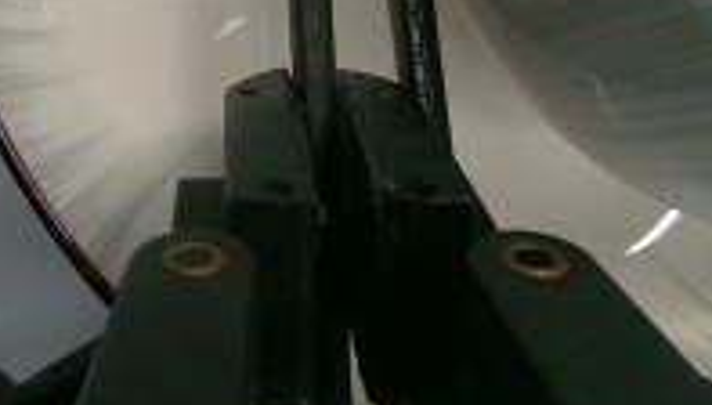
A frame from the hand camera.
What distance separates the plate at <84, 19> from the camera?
approx. 10.8 centimeters
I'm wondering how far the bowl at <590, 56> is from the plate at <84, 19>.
approx. 6.8 centimeters
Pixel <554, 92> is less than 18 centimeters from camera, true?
yes
